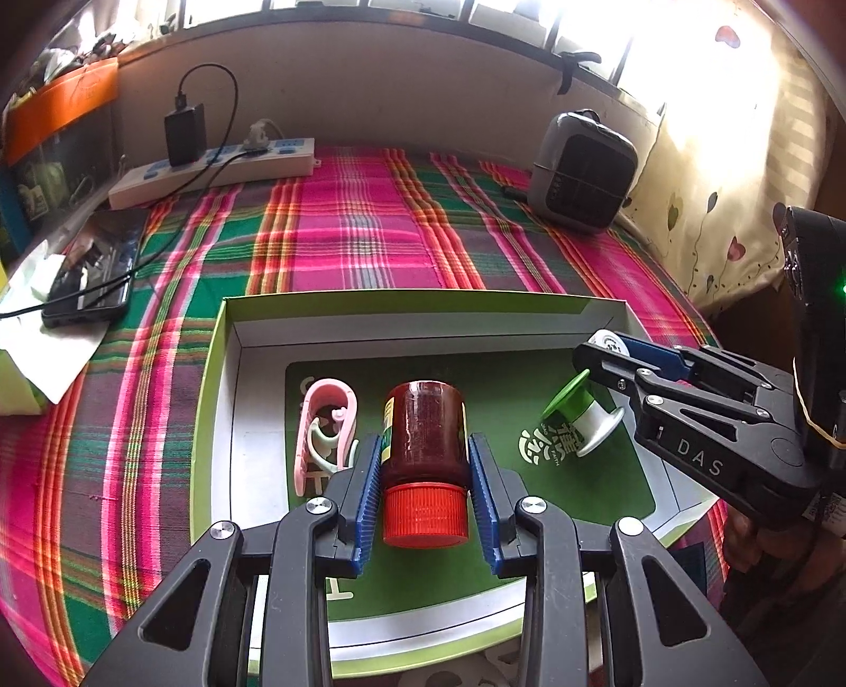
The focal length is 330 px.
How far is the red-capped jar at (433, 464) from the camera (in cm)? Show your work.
Actual span ≈ 2.9 cm
Endpoints: (382, 464), (468, 464)
Span in pixels = 468 - 382 = 86 px
Distance = focal length · actual span / span in pixels = 330 · 2.9 / 86 = 11.1 cm
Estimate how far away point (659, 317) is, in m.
0.269
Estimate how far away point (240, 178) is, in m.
0.263
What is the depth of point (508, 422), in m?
0.158
